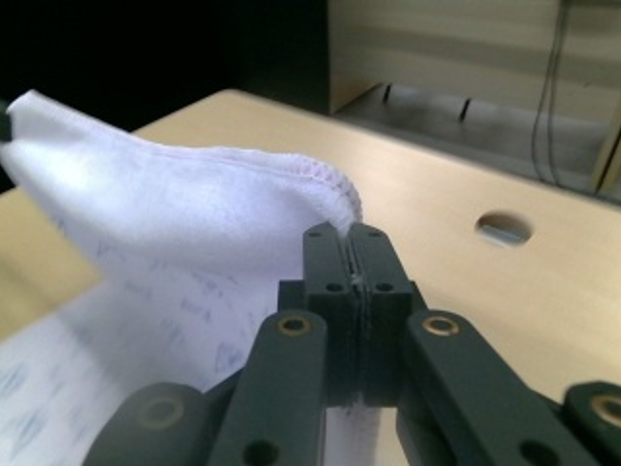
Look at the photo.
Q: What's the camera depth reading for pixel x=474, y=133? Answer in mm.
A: 1830 mm.
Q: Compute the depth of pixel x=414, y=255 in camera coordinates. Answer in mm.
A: 390 mm.
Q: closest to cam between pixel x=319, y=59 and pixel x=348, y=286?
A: Pixel x=348, y=286.
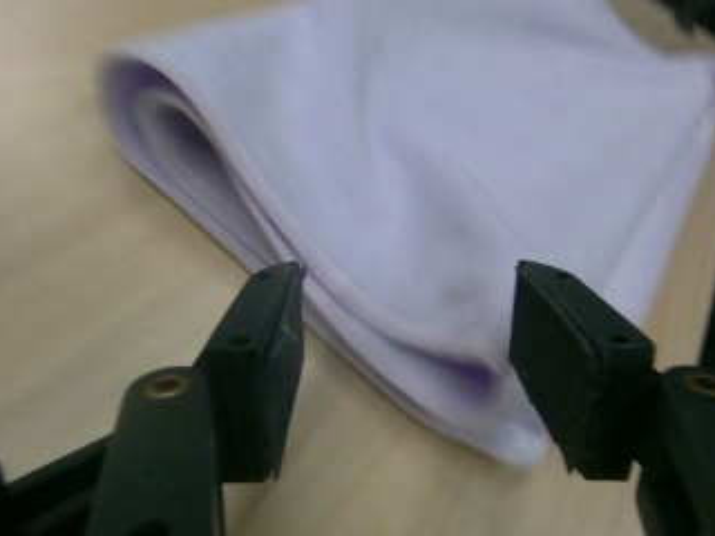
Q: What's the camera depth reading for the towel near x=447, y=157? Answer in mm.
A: 196 mm.
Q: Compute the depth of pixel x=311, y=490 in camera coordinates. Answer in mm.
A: 129 mm.
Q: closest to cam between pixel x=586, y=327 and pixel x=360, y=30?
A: Pixel x=586, y=327.
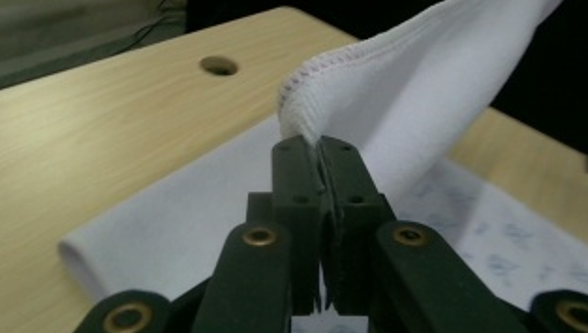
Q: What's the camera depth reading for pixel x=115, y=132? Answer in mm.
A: 377 mm.
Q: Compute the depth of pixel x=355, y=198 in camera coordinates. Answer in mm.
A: 81 mm.
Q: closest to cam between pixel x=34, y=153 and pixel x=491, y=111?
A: Pixel x=34, y=153.
